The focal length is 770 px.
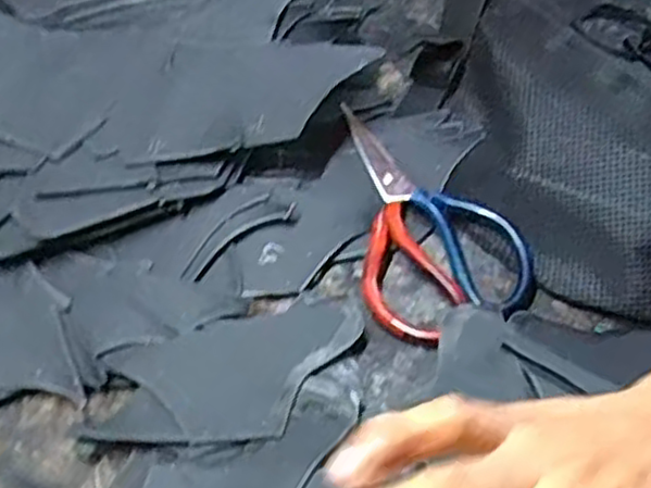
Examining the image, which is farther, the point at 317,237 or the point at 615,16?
the point at 615,16

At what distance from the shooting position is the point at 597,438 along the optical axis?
22.9 cm

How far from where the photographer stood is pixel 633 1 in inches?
26.71

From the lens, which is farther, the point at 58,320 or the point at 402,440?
the point at 58,320

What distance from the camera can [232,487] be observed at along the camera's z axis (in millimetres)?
397

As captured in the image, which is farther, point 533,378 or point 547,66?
point 547,66

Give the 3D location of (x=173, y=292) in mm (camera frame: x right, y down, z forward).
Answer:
(-92, 30, 486)

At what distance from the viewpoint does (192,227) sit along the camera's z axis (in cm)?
50.3

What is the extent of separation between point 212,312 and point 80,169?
0.417 ft

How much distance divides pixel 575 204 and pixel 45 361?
0.326m

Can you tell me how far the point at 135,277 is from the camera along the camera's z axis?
19.47 inches

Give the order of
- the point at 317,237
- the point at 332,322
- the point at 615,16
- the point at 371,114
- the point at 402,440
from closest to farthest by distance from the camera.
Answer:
1. the point at 402,440
2. the point at 332,322
3. the point at 317,237
4. the point at 371,114
5. the point at 615,16

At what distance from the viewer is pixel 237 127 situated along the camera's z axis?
19.71 inches

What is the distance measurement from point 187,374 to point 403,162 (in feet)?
0.667

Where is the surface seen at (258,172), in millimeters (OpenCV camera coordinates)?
(-44, -48, 521)

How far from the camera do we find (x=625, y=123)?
17.90 inches

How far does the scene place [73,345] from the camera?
18.48 inches

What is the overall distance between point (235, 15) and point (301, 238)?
6.43 inches

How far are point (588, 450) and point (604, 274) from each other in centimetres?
24.1

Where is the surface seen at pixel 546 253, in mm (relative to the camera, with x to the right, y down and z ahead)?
(138, 6, 467)

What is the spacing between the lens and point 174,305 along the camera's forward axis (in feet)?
1.578

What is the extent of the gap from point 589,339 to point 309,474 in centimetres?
18.0

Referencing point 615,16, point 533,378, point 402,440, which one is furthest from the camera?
point 615,16
